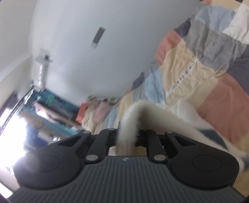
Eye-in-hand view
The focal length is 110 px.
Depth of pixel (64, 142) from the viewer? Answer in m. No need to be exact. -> 0.07m or so.
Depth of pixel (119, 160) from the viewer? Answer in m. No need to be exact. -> 0.05m or so.
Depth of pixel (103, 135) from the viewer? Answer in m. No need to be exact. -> 0.08m or so.
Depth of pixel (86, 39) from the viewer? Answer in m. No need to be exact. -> 1.61m or so.
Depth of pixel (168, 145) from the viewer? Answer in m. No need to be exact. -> 0.08m or so.
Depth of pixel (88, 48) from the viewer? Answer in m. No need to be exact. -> 1.69m or so.
